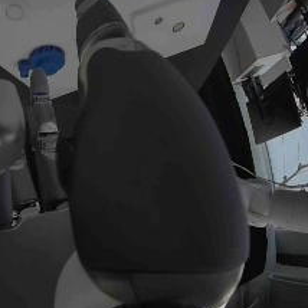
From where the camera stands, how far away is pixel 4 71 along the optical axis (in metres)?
0.24

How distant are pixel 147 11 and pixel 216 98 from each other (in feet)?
4.35

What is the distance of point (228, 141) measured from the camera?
145.4 cm

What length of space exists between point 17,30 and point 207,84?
56.57 inches

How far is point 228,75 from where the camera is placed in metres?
1.52

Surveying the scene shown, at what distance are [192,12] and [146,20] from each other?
0.274 feet

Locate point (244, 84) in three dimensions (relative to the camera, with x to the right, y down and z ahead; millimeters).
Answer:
(881, -465, 1783)

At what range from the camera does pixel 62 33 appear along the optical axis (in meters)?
0.22

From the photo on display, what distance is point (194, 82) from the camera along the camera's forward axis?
0.65 meters

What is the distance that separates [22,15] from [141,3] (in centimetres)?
16.3

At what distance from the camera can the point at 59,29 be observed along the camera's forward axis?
21.3 centimetres

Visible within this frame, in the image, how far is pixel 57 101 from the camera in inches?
16.31

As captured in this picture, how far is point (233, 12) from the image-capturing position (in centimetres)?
34.7

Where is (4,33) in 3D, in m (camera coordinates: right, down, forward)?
(-0.187, -0.122, 0.174)

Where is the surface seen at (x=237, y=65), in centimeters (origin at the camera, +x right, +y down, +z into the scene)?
(73.9, -53.3, 155.4)

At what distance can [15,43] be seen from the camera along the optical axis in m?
0.20
